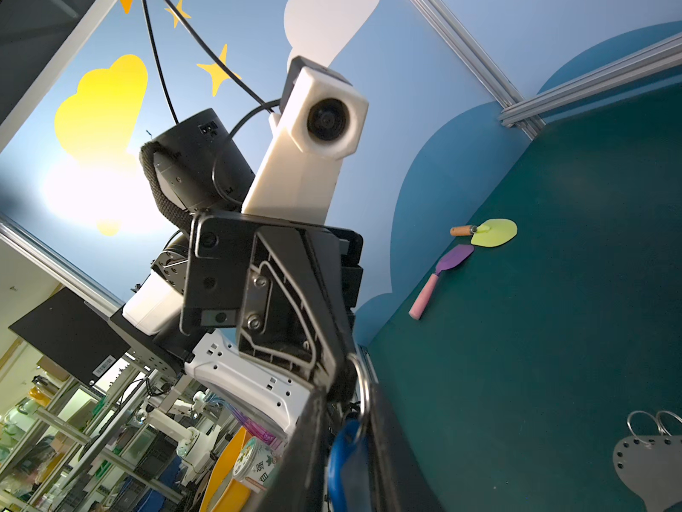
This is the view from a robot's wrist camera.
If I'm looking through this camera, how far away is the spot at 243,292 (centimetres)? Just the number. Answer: 16.2
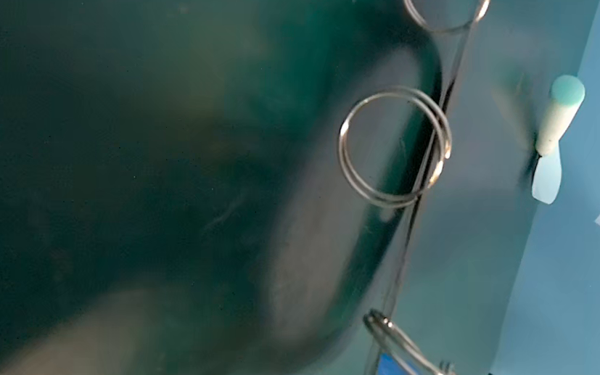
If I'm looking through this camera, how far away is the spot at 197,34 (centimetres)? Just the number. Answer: 8.3
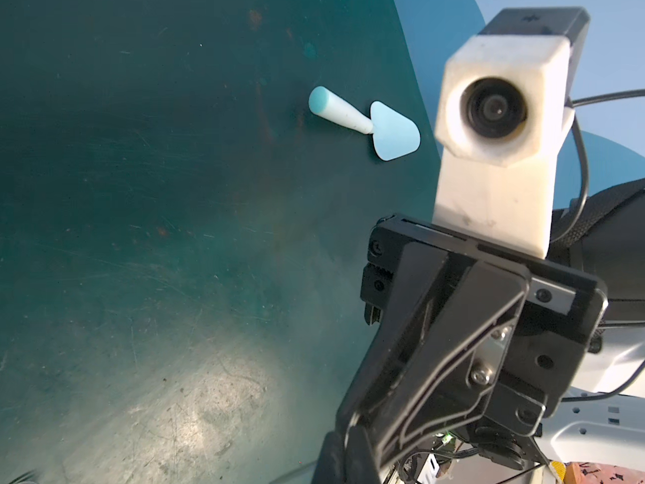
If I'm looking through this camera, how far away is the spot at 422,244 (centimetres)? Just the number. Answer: 14.2
